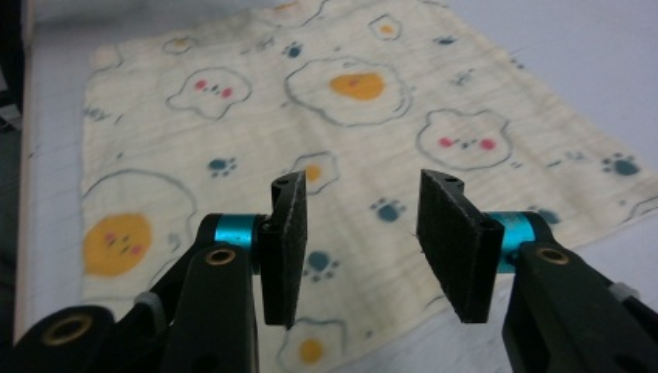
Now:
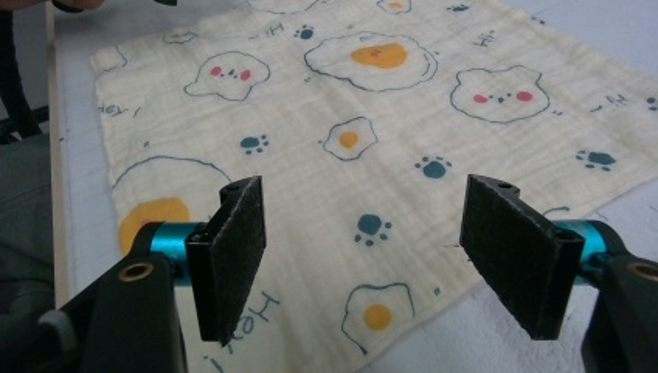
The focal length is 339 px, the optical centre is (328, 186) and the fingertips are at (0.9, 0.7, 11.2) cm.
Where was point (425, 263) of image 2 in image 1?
[364, 305]
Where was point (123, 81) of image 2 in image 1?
[112, 85]
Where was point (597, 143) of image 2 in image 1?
[548, 200]
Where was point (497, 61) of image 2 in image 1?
[469, 103]
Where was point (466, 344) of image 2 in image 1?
out of view
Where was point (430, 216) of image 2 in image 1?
[376, 260]
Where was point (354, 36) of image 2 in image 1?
[338, 60]
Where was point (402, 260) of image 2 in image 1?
[343, 299]
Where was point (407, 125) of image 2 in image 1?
[370, 163]
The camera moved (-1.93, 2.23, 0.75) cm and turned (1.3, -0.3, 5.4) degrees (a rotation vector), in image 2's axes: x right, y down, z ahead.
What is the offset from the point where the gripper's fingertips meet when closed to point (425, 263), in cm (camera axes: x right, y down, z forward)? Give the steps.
Same point in image 1: (364, 305)
Lens distortion: small
Corrected for the turn = (364, 305) rotated by (-1.3, 0.3, -5.4) degrees = (378, 310)
Shift in x = 378 - 425 = -47 px
Pixels from centre = 378 - 328 = 50 px
Depth = (focal length * move right - pixels from centre * move ahead) / shift = (339 * (-1.93) - 50 * 0.75) / (-47) = (-654.27 - 37.5) / (-47) = -691.77 / (-47) = 14.7 cm
Right of the camera = (x - centre x) * depth / focal length = (425 - 328) * 14.7 / 339 = 4.2 cm
Down from the camera = (y - centre y) * depth / focal length = (263 - 186) * 14.7 / 339 = 3.3 cm
From the fingertips = (right, down, depth) - fingertips = (4.2, 3.3, 14.7) - (0.9, 0.7, 11.2) = (3.3, 2.6, 3.5) cm
If I closed now, would that point be between the fingertips? no
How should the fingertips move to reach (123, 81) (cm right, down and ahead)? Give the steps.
Same point in image 1: (112, 85)
Lens distortion: small
Corrected for the turn = (112, 85) rotated by (-1.3, 0.3, -5.4) degrees = (108, 114)
Shift in y = 114 - 81 = 33 px
Pixels from centre = 114 - 186 = -72 px
Depth = (focal length * move down - pixels from centre * move ahead) / shift = (339 * 2.23 - (-72) * 0.75) / 33 = (755.97 - (-54)) / 33 = 809.97 / 33 = 24.5 cm
Right of the camera: about -15.0 cm
Down from the camera: about -7.6 cm
From the fingertips = (right, down, depth) - fingertips = (-15.0, -7.6, 24.5) - (0.9, 0.7, 11.2) = (-15.9, -8.3, 13.3) cm
If I closed now, would that point be between the fingertips? no
